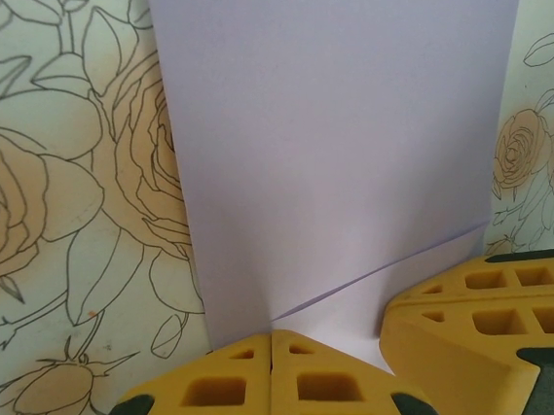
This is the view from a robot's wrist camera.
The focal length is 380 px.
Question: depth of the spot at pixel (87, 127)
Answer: 61 mm

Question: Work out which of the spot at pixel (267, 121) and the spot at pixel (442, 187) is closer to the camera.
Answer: The spot at pixel (267, 121)

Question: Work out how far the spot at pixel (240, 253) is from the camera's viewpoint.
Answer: 82 mm

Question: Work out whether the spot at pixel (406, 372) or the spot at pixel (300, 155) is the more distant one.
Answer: The spot at pixel (406, 372)

